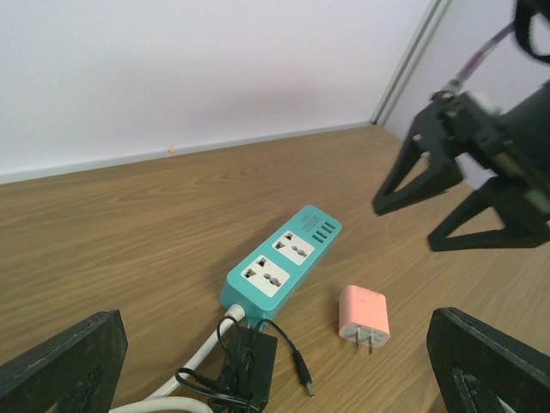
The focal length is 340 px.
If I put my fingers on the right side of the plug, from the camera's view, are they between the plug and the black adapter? no
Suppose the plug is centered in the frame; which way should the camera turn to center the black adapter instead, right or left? left
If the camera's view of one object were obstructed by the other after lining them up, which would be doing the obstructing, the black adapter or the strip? the black adapter
